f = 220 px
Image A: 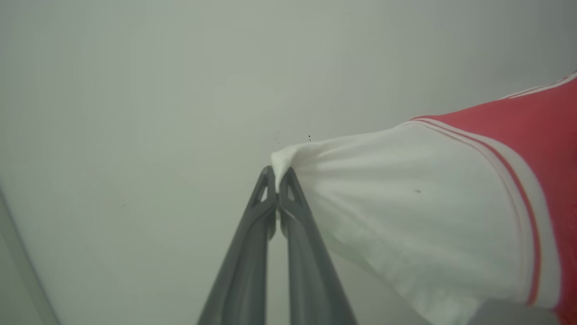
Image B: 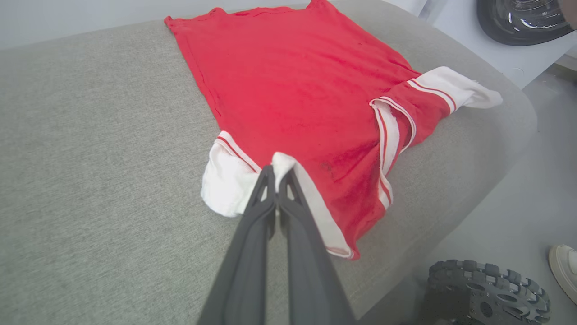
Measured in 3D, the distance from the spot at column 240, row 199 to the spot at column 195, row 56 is 22.5 centimeters.
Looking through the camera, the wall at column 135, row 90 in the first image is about 50.2 centimeters away.
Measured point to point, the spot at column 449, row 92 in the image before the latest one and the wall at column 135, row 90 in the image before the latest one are 79.0 centimeters apart.
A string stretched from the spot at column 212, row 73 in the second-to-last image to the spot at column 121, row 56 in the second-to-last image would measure 21.1 centimeters.
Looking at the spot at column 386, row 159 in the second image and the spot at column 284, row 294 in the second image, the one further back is the spot at column 386, row 159 in the second image.
